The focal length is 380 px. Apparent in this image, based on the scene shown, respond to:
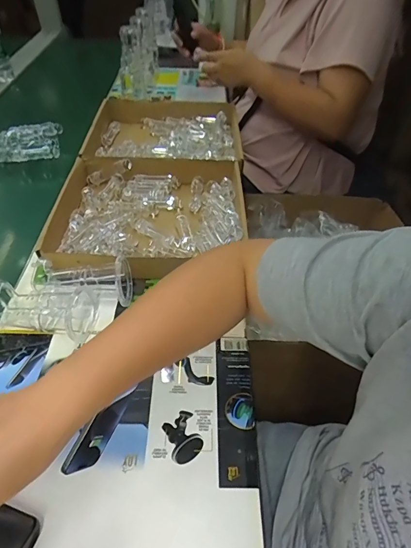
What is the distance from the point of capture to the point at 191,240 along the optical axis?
0.614 m

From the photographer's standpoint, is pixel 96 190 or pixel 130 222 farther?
pixel 96 190

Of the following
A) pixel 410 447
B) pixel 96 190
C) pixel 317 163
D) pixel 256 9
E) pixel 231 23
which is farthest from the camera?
pixel 231 23

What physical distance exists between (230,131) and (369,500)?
32.16 inches

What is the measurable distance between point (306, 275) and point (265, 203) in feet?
1.969

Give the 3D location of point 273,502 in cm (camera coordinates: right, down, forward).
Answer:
(8.9, 29.6, 48.9)

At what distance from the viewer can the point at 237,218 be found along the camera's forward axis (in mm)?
623

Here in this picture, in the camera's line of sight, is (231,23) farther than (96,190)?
Yes

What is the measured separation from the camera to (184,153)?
2.588ft

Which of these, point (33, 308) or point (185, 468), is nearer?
point (185, 468)

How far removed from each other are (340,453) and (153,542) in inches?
7.61

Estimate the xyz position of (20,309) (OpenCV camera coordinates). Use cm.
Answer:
(-24.5, 4.7, 49.6)

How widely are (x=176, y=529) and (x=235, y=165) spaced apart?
1.932 ft

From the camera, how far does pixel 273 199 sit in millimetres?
881

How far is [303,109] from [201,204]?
386 millimetres

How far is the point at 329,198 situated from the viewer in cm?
85.4

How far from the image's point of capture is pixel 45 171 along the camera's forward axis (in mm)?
820

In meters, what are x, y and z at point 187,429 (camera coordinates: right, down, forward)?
(-0.020, 0.173, 0.419)

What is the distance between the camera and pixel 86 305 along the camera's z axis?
52.9 cm

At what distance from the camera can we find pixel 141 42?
1.006 metres

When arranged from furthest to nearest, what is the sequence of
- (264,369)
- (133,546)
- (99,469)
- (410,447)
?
1. (264,369)
2. (99,469)
3. (133,546)
4. (410,447)

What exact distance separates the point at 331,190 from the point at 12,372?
93.0 cm

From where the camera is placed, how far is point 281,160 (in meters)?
0.981
